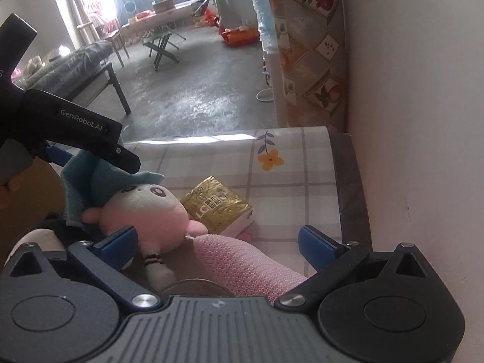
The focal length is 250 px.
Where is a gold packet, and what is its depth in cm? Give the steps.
Pixel: (217, 207)
Edge pixels: (204, 225), (233, 191)
Apparent size = √((233 − 204)² + (225 − 191)²) = 45 px
Real size ≈ 5.0 cm
Depth = focal length × real size / apparent size = 250 × 5.0 / 45 = 27.8 cm
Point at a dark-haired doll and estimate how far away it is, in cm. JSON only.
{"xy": [52, 238], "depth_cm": 19.7}
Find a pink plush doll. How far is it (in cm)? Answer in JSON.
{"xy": [150, 211], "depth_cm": 23.4}
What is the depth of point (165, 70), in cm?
203.8
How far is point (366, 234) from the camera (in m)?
0.226
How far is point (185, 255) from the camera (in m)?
0.239
